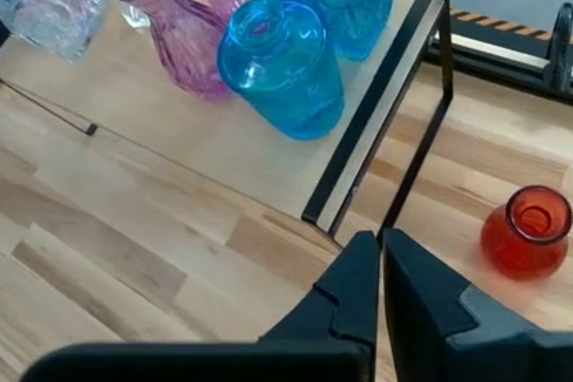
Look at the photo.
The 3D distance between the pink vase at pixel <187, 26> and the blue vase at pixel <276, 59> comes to 3.5 inches.
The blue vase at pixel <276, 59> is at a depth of 9.6 inches.
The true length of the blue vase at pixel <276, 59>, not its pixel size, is 3.7 inches.
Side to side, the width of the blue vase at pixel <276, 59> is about 2.4 inches.
